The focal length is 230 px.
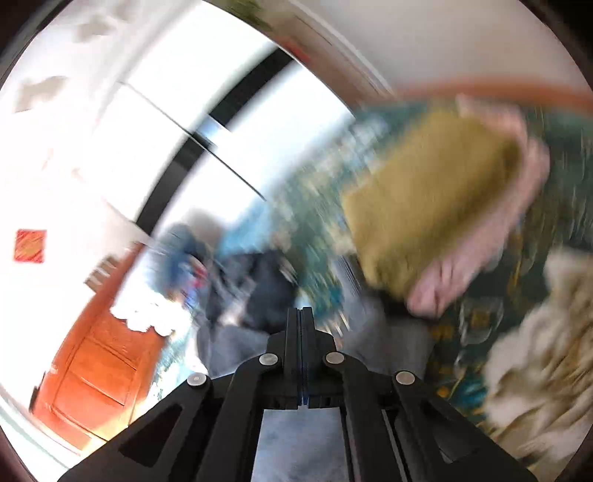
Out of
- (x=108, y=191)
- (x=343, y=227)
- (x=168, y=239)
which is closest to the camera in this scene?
(x=343, y=227)

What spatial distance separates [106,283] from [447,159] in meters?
1.98

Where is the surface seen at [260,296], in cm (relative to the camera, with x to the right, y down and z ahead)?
(-8.0, 9.6, 51.9)

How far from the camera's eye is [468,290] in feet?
0.69

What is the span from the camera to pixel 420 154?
9.88 inches

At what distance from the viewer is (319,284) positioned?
0.47m

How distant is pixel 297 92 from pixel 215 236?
1482 mm

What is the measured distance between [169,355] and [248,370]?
4.401ft

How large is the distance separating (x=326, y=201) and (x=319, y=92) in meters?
1.40

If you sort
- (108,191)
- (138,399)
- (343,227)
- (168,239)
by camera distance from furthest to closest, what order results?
(108,191)
(168,239)
(138,399)
(343,227)

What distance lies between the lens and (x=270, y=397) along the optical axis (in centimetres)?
6.6

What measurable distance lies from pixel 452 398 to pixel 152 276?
1.37 meters

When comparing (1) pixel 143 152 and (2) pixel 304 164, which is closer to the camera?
(2) pixel 304 164

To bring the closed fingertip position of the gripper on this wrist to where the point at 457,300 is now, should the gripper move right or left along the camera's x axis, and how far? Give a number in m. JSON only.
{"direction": "right", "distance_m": 0.193}

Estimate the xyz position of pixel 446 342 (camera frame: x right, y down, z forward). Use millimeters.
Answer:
(171, 97, 201)

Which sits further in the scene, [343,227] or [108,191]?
[108,191]

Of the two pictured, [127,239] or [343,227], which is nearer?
[343,227]

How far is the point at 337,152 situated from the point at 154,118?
1655 millimetres

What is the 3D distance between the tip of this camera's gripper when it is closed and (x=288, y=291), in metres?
0.42

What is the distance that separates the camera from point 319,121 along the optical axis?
162.5cm

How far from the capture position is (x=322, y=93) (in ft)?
4.92

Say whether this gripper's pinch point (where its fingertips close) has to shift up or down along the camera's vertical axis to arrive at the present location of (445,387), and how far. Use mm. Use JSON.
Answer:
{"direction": "down", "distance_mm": 102}

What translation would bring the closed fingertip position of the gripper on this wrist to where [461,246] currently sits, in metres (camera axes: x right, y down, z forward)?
(0.193, -0.048, 0.083)

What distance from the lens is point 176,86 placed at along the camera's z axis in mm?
1318

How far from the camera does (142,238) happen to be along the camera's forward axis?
77.71 inches

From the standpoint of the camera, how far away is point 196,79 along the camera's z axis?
4.317ft

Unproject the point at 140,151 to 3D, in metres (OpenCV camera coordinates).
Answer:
(-1.405, -0.951, 1.546)
